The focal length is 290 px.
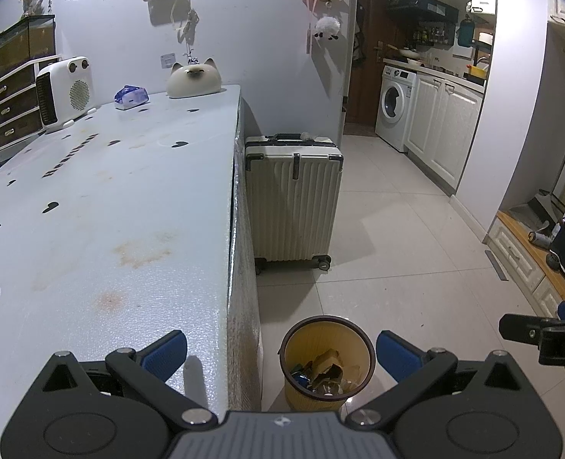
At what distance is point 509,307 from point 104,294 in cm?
163.0

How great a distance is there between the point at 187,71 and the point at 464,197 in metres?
1.834

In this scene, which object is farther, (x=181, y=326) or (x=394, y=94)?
(x=394, y=94)

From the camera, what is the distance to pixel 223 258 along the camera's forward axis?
0.713ft

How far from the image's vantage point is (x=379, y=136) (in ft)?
9.699

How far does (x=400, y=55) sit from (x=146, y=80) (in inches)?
106.00

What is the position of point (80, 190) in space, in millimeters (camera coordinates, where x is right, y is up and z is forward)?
(-275, 63, 321)

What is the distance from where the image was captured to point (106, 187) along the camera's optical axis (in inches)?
12.67

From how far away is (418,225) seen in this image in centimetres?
161.7

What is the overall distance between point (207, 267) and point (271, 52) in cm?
99.1

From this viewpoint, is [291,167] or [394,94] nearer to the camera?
[291,167]

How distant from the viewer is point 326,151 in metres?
0.988

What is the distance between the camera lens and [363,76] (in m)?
2.820

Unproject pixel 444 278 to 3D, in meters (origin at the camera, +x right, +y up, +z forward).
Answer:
(0.806, -0.223, 1.250)

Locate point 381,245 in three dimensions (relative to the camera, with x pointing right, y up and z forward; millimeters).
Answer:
(516, -73, 1440)

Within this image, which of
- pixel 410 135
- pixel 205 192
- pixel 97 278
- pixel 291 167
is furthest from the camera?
pixel 410 135

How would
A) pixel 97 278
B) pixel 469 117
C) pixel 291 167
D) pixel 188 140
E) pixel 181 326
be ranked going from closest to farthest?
pixel 181 326 → pixel 97 278 → pixel 188 140 → pixel 291 167 → pixel 469 117

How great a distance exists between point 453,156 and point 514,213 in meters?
0.648

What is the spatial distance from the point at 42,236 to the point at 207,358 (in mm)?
256

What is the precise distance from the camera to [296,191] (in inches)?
40.41

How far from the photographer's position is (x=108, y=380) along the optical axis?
0.074 metres

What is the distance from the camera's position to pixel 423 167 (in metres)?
2.256

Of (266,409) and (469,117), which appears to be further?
(469,117)
